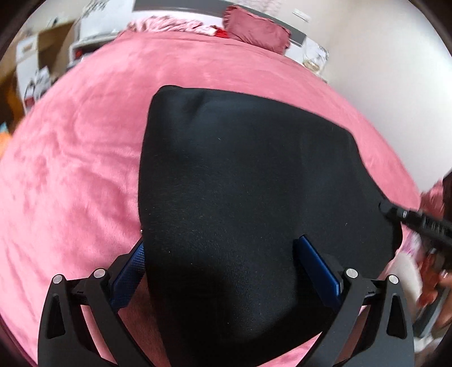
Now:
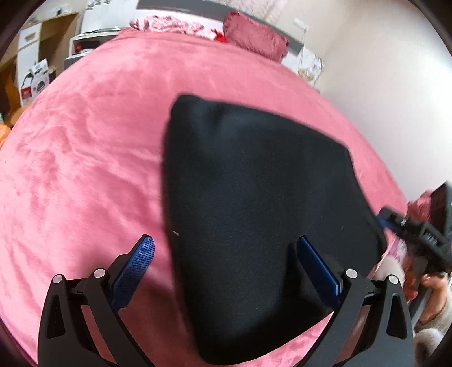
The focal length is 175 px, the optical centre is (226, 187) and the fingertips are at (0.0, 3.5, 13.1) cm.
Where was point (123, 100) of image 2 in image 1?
[110, 100]
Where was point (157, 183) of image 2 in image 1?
[137, 180]
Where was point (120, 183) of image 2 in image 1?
[101, 182]
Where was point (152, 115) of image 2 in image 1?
[139, 112]
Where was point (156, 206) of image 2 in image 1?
[135, 204]
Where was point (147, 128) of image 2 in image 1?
[132, 125]
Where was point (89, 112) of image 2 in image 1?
[79, 115]
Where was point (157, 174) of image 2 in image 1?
[137, 171]
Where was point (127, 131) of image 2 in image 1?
[112, 131]
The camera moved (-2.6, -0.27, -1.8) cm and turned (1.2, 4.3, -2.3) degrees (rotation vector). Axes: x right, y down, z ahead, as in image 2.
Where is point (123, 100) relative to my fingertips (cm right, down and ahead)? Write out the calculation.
Match in image 1: (110, 100)
Lens distortion: too large to triangulate
Depth ≈ 20.0 cm
Right of the camera ≈ -15.2 cm
Down from the camera ≈ -12.9 cm
Offset = (right, down, depth) - fingertips = (-15.2, -12.9, 20.0) - (0.0, 3.5, 13.1) = (-15.2, -16.4, 6.9) cm
Between the fingers? no
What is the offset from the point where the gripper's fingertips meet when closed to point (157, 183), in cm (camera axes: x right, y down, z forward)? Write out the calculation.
Match in image 1: (137, 180)
Lens distortion: too large to triangulate
Depth ≈ 15.3 cm
Right of the camera ≈ -6.4 cm
Down from the camera ≈ -0.4 cm
Offset = (right, down, depth) - fingertips = (-6.4, -0.4, 15.3) - (0.0, 3.5, 13.1) = (-6.4, -3.9, 2.2) cm
Between the fingers? no
